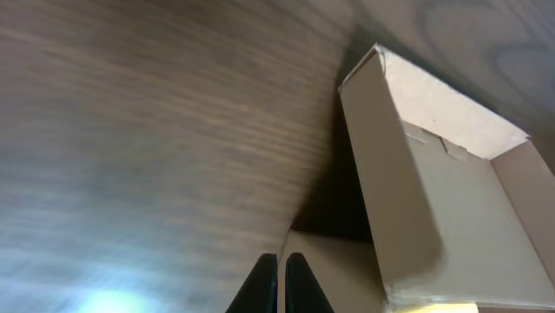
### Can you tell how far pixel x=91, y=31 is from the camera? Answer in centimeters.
~16.1 centimeters

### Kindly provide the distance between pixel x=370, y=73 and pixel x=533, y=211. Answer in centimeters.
~19.6 centimeters

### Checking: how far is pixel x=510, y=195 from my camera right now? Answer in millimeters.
~280 millimeters

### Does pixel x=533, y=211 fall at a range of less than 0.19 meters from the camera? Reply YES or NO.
NO

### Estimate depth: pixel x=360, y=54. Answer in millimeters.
~237 millimeters

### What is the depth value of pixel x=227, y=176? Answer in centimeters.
~20.6 centimeters

